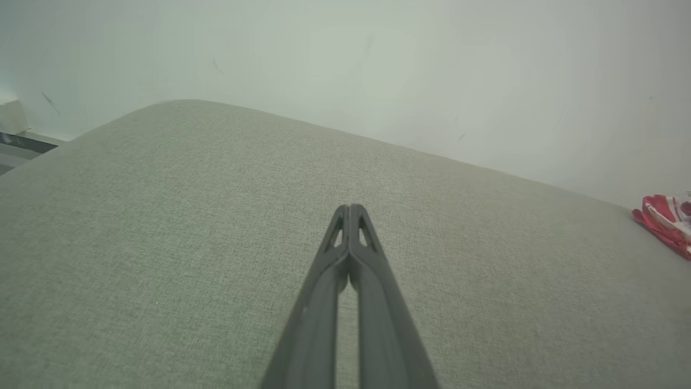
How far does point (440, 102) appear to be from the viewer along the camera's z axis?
0.591 m

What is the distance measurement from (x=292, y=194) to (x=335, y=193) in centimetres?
4.6

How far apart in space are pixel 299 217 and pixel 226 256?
73 mm

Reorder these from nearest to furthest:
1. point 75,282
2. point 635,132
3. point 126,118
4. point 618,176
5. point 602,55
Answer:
1. point 75,282
2. point 126,118
3. point 602,55
4. point 635,132
5. point 618,176

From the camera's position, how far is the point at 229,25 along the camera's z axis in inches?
20.78

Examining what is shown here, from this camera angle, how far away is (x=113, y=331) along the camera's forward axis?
147 mm

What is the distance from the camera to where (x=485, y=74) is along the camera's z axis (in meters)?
0.553

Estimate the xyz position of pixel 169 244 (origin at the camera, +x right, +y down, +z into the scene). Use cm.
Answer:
(-13.7, 2.9, 19.9)

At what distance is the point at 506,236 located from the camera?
0.297 m

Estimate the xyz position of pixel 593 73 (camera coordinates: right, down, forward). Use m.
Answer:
(0.533, -0.289, 0.536)

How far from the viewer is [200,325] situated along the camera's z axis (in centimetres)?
16.2

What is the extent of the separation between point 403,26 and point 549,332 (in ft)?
1.836

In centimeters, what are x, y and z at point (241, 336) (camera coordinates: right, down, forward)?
(-6.7, 8.2, 16.4)

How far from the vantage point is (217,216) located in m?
0.230

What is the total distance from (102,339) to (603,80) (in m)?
0.882

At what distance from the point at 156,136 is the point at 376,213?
0.940 feet

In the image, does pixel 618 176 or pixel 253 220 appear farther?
pixel 618 176

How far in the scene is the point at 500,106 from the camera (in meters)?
0.587

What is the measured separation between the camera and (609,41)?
1.643ft

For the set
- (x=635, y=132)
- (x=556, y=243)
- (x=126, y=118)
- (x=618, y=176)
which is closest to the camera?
(x=556, y=243)

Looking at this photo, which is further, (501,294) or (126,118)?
(126,118)

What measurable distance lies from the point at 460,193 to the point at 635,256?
259 millimetres

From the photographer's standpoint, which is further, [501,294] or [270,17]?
[270,17]
